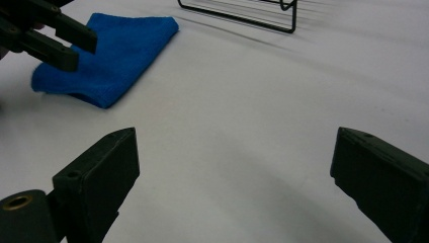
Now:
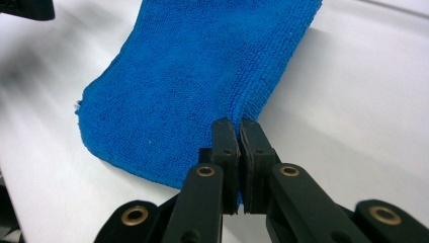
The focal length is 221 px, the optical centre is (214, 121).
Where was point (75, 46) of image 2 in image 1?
hidden
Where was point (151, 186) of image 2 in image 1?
[67, 120]
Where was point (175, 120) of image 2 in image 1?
[90, 84]
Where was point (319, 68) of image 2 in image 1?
[179, 59]
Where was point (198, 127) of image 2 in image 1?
[101, 85]
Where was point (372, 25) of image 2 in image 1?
[213, 38]
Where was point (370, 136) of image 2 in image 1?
[189, 87]
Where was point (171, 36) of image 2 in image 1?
[104, 44]
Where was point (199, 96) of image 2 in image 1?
[107, 72]
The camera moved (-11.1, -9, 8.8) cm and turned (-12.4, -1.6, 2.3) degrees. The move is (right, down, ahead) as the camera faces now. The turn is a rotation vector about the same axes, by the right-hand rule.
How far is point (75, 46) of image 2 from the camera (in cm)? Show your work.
In image 1: hidden, so can't triangulate
Depth by eye ≈ 24.5 cm
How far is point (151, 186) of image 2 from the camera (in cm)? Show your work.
In image 1: (67, 120)
Lens distortion: small
With the camera's turn undone = (67, 120) rotated by (12.4, 1.6, -2.3) degrees = (72, 78)
Shift in y = 78 - 186 = -108 px
Pixels from centre = 78 - 121 = -43 px
Depth = (focal length * move down - pixels from centre * move ahead) / shift = (221 * (-9) - (-43) * 8.8) / (-108) = (-1989 - (-378.4)) / (-108) = -1610.6 / (-108) = 14.9 cm
